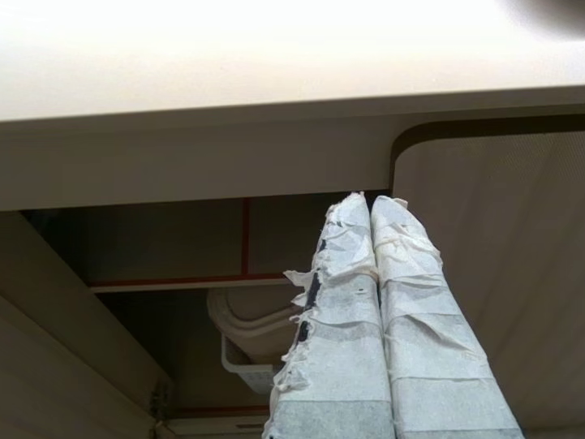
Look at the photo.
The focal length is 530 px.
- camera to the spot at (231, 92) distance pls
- 32.8 centimetres, roughly.
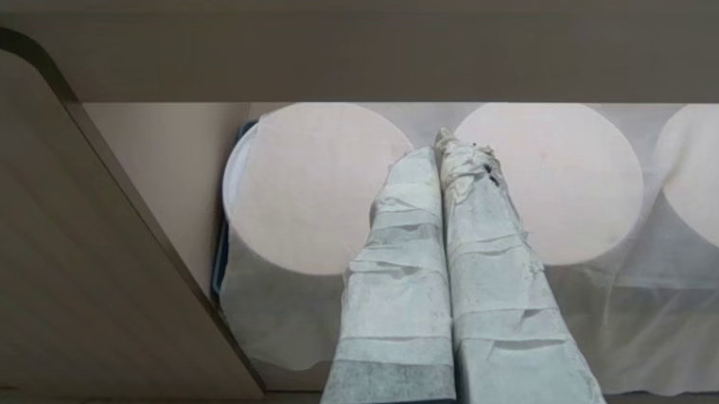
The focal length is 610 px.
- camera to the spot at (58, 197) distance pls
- 48.6 centimetres, roughly.
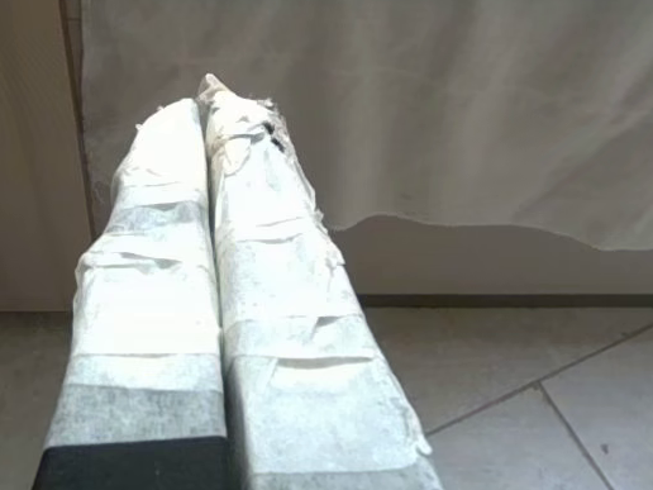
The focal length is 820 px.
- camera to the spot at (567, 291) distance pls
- 75.0 centimetres, roughly.
